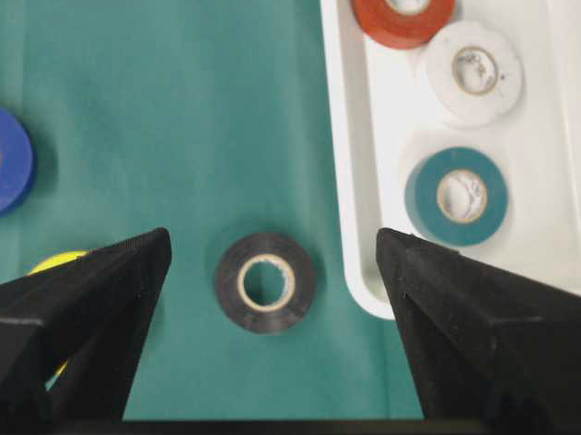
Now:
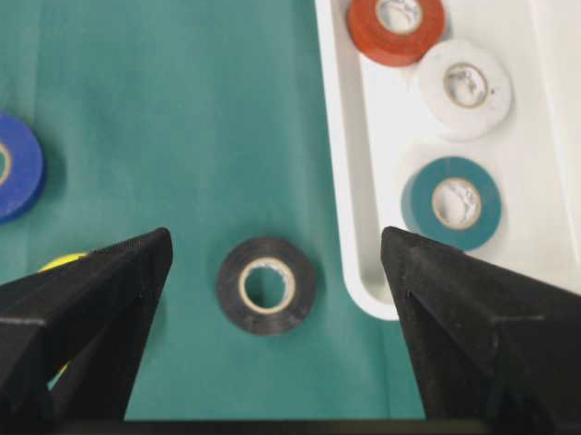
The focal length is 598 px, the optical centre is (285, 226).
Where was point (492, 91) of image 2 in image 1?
[502, 76]
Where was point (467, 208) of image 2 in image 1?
[472, 200]
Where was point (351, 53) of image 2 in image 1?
[355, 35]
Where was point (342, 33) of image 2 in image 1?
[346, 12]
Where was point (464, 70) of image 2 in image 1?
[474, 53]
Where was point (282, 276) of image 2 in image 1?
[281, 272]
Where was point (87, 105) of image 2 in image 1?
[78, 93]
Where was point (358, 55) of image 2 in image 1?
[363, 37]
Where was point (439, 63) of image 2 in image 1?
[448, 47]
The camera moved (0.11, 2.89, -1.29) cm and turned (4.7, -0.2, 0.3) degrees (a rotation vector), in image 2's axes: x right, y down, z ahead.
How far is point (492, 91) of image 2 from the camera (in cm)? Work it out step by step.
In image 1: (502, 76)
Lens distortion: small
With the camera's turn undone = (502, 76) rotated by (-4.7, 0.2, -0.3) degrees = (500, 126)
Disparity in y = 126 − 91 = 35 px
Pixels from centre = 126 − 226 = -100 px
Depth = (focal length × move down − pixels from centre × move ahead) / disparity = (598 × 2.89 − (-100) × (-1.29)) / 35 = (1728.22 − 129) / 35 = 1599.22 / 35 = 45.7 cm
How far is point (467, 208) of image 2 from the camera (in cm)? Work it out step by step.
In image 1: (472, 200)
Lens distortion: small
With the camera's turn undone = (472, 200) rotated by (-4.7, 0.2, -0.3) degrees = (474, 248)
Disparity in y = 248 − 208 = 40 px
Pixels from centre = 248 − 226 = 22 px
Depth = (focal length × move down − pixels from centre × move ahead) / disparity = (598 × 2.89 − 22 × (-1.29)) / 40 = (1728.22 − (-28.38)) / 40 = 1756.6 / 40 = 43.9 cm
